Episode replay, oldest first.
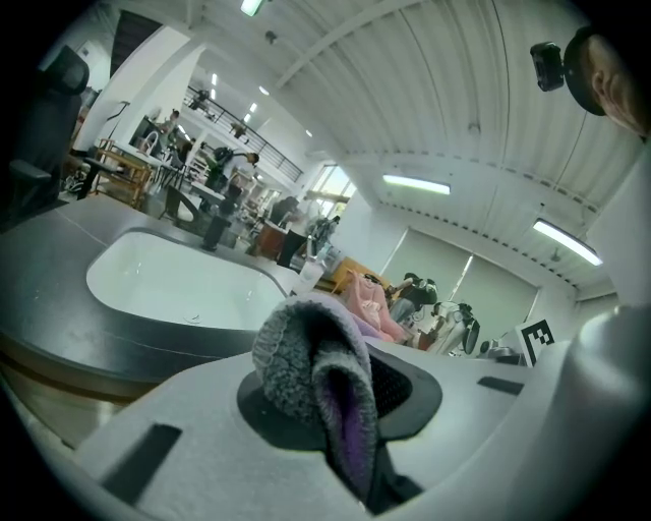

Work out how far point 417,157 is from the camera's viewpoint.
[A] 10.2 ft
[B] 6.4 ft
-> B
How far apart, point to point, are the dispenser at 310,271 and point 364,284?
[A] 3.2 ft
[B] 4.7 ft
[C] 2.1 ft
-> B
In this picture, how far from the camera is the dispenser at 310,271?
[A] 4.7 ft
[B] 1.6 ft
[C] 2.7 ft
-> B
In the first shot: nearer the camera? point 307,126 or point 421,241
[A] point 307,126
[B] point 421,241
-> A
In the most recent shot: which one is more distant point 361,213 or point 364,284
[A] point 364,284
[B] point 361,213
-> B
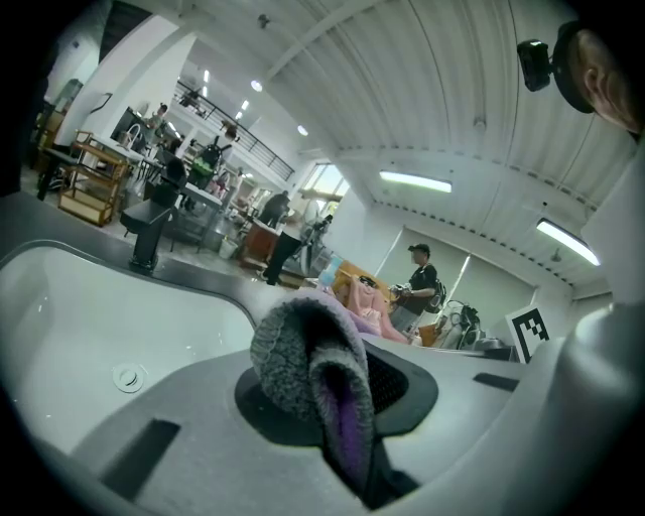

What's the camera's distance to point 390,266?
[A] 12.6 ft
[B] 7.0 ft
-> A
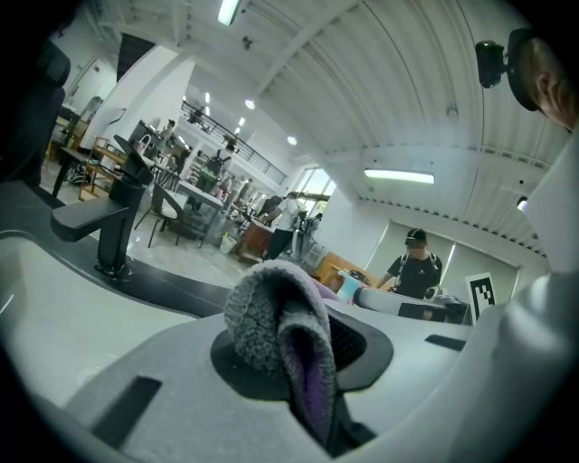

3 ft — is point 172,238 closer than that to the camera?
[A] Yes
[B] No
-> B
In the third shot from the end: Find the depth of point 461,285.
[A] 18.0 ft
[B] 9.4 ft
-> B
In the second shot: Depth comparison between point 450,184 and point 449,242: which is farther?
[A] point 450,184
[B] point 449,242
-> B
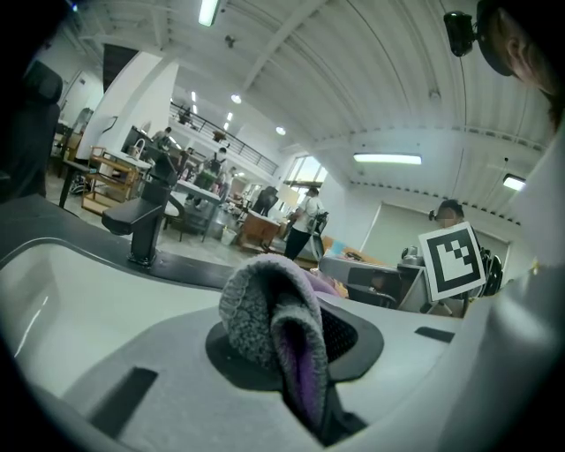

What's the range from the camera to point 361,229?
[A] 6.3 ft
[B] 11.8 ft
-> B
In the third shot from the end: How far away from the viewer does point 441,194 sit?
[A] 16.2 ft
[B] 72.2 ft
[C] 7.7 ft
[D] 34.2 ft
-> C
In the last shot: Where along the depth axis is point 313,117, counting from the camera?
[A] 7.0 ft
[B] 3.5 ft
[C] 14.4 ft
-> A
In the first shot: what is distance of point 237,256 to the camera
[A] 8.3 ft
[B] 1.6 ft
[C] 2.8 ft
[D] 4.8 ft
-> B
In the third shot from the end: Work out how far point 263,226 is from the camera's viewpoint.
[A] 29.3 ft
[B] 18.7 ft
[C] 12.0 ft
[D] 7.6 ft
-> D
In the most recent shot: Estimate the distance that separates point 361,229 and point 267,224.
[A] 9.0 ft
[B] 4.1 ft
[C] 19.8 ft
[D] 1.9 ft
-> A
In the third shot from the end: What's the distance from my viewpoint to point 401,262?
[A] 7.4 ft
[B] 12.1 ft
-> B
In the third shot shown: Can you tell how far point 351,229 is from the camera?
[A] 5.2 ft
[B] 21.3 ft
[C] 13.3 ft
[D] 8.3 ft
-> C
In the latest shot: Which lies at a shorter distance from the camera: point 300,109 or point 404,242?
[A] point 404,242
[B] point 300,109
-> B
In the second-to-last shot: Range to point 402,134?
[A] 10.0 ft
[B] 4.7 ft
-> B
